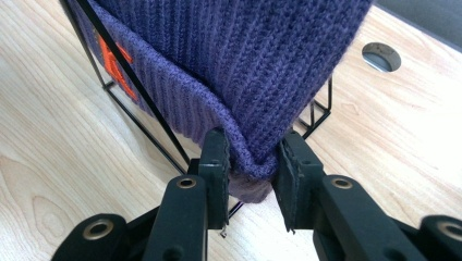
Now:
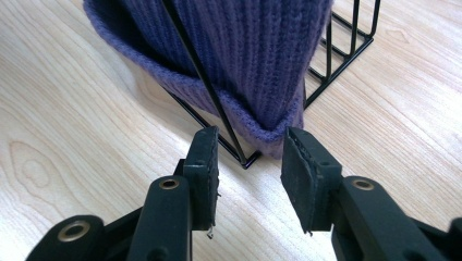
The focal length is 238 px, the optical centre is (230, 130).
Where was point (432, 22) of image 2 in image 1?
[377, 97]
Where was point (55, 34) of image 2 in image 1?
[73, 102]
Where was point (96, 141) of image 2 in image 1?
[104, 197]
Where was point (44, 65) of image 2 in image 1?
[63, 129]
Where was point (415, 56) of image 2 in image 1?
[363, 126]
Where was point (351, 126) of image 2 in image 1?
hidden
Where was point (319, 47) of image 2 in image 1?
hidden
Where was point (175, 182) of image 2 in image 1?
on the gripper
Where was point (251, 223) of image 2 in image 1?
out of view
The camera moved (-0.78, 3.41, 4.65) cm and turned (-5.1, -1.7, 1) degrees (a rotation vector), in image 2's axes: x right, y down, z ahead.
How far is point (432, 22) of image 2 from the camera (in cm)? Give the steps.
Match in image 1: (377, 97)
Lens distortion: small
Without the rotation = (377, 97) rotated by (5.1, 1.7, -1) degrees = (389, 71)
Shift in y = 71 - 22 = 49 px
Pixels from centre = 71 - 130 = -59 px
Depth = (focal length * move down - pixels from centre * move ahead) / shift = (238 * 3.41 - (-59) * 4.65) / 49 = (811.58 - (-274.35)) / 49 = 1085.93 / 49 = 22.2 cm
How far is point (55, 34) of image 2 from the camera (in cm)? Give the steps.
Match in image 1: (73, 102)
Lens distortion: small
Without the rotation = (73, 102) rotated by (5.1, 1.7, -1) degrees = (80, 84)
Shift in y = 84 - 34 = 50 px
Pixels from centre = 84 - 130 = -46 px
Depth = (focal length * move down - pixels from centre * move ahead) / shift = (238 * 3.41 - (-46) * 4.65) / 50 = (811.58 - (-213.9)) / 50 = 1025.48 / 50 = 20.5 cm
